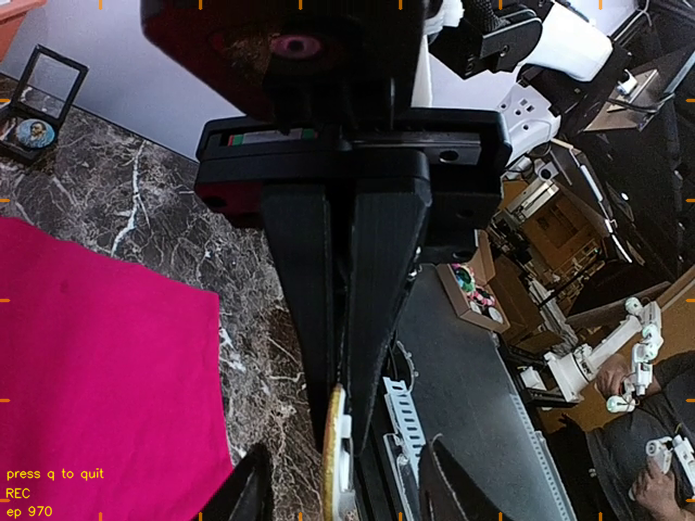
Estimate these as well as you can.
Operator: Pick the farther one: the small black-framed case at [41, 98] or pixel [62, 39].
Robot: pixel [62, 39]
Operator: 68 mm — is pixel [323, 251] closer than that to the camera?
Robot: no
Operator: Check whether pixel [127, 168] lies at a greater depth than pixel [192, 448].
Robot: yes
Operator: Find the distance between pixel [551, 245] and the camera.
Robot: ~4382 mm
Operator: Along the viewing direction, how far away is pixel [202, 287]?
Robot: ~329 mm
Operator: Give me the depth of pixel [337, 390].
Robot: ~94 mm
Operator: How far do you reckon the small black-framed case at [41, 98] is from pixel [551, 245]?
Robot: ~5161 mm
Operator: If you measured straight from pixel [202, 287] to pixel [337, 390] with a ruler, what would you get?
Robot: ~266 mm
